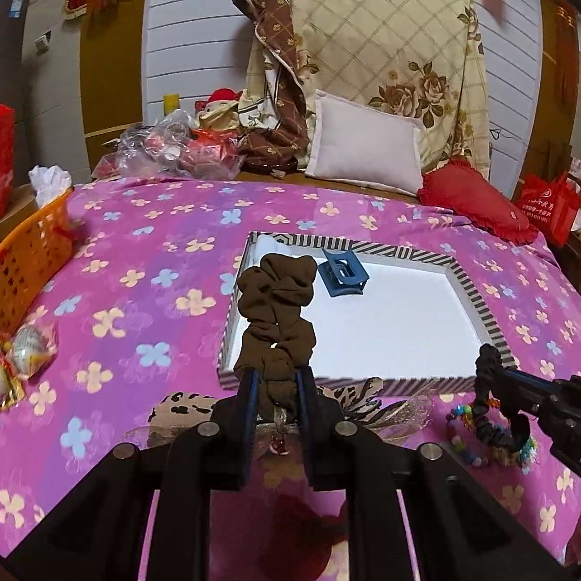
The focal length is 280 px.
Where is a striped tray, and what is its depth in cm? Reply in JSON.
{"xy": [393, 328], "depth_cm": 31.6}
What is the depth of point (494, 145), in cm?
82.5
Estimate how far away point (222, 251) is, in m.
0.412
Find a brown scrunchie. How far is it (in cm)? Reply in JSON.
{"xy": [275, 289], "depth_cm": 13.8}
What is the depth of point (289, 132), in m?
0.774
